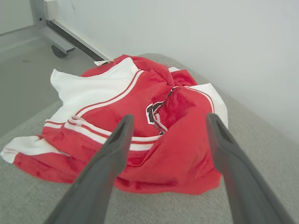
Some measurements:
Range to the crumpled red-and-white jersey at (x=138, y=95)?
Somewhere near 24.5 cm.
Depth order question: does the spot at pixel (x=297, y=29) come after the spot at pixel (x=289, y=119) going away from the camera?
no
Need depth of the spot at pixel (x=248, y=57) from the camera.
The depth is 48.8 cm.
Could you figure out which of the spot at pixel (x=82, y=17) and the spot at pixel (x=217, y=19) is farther away?
The spot at pixel (x=82, y=17), it's more distant.
What distance is there between the crumpled red-and-white jersey at (x=138, y=95) and the spot at pixel (x=297, y=29)?
Straight line: 45.3 cm.
